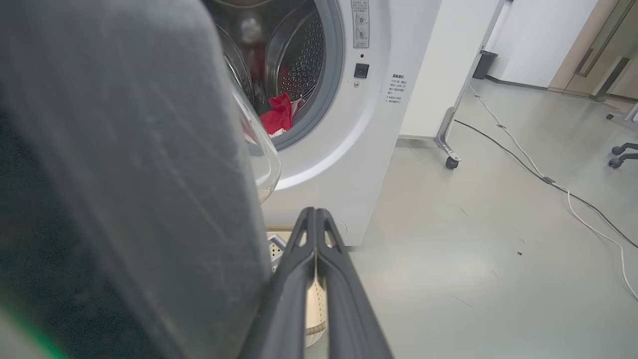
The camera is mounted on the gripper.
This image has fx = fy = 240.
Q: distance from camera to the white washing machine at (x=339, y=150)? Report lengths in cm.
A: ~47.6 cm.
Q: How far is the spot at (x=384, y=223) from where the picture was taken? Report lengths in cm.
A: ~82.3 cm.
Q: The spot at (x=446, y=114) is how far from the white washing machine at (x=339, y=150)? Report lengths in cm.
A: ~94.2 cm.
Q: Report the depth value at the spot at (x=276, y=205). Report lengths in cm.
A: ~53.5 cm.
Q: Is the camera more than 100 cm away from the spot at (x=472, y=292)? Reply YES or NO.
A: NO.
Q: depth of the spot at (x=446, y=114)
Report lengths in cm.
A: ~116.2 cm.
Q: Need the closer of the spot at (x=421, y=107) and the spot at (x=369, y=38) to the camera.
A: The spot at (x=369, y=38).
